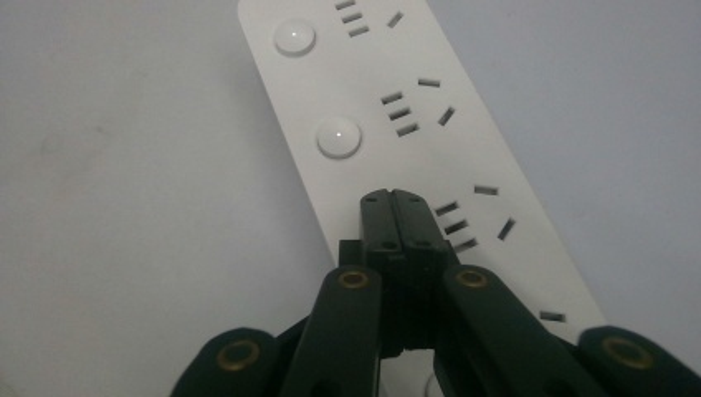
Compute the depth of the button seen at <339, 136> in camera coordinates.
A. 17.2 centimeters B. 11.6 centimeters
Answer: B
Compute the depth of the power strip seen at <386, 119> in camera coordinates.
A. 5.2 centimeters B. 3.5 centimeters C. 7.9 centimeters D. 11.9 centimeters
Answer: D
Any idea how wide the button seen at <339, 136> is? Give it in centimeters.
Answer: 1.4 centimeters
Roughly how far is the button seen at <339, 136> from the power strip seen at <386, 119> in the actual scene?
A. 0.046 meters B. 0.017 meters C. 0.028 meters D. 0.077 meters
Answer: B
